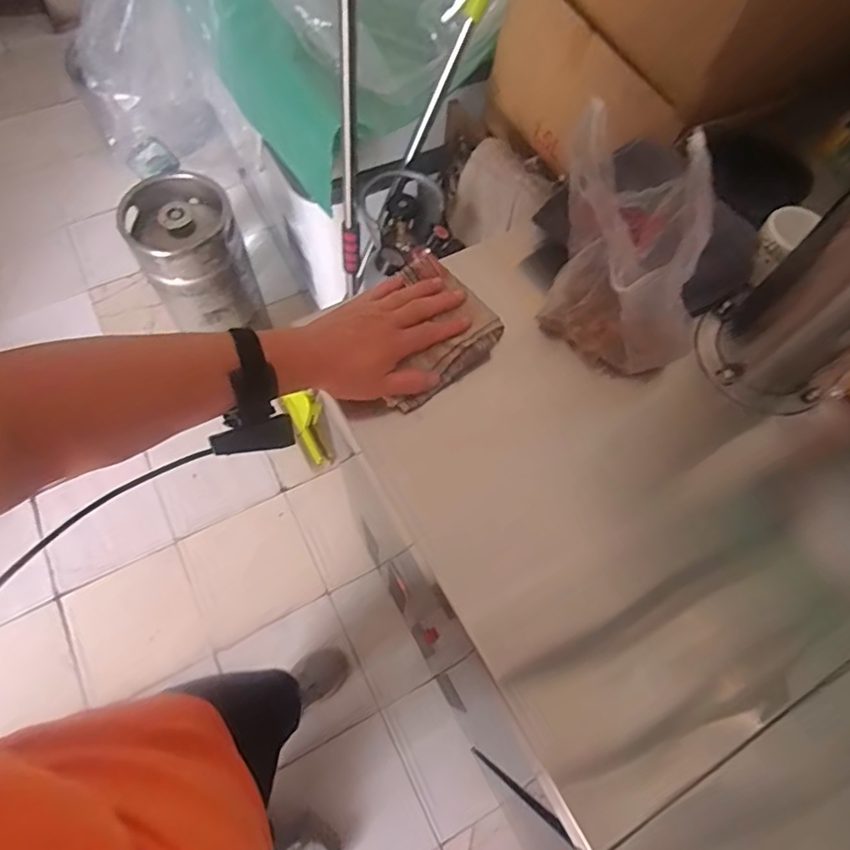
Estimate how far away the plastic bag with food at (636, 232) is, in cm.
52.2
